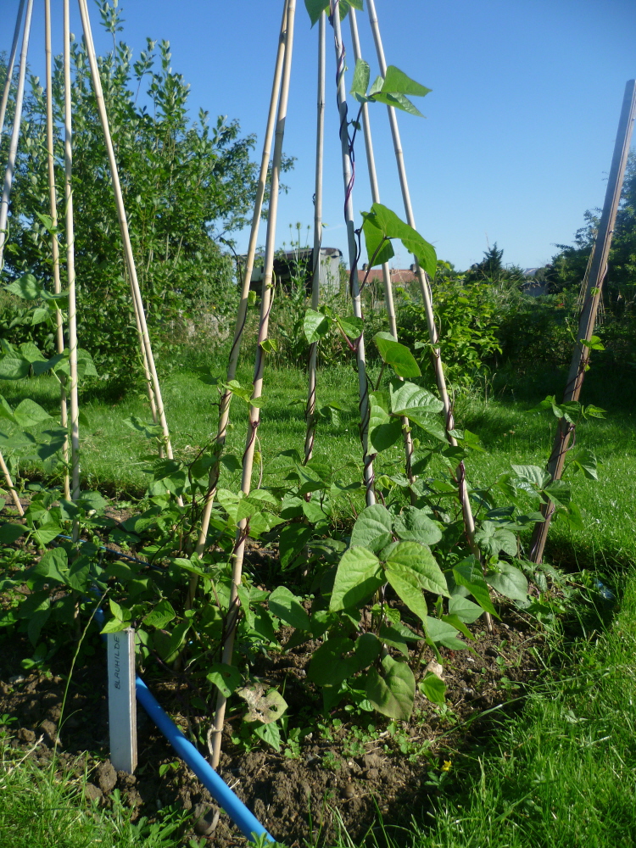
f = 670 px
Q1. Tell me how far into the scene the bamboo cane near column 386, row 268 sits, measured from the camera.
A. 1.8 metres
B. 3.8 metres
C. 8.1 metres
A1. A

